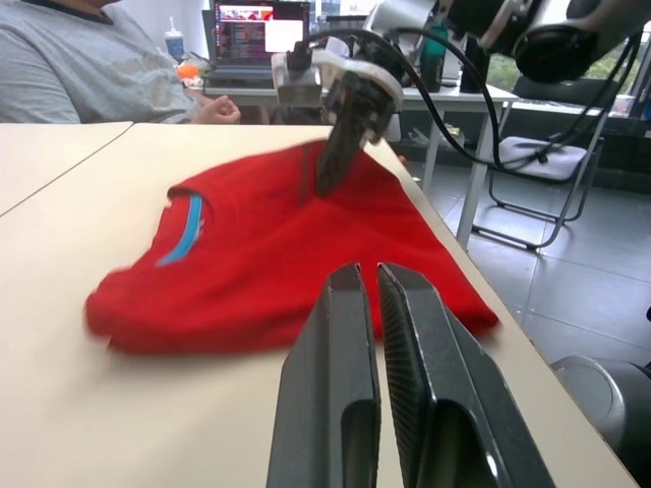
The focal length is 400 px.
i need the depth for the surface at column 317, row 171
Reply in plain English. Around 36.8 centimetres.
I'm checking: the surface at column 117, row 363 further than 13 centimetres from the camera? yes
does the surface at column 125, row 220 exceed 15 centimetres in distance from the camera yes
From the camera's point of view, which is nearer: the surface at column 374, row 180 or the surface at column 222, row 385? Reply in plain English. The surface at column 222, row 385 is closest.
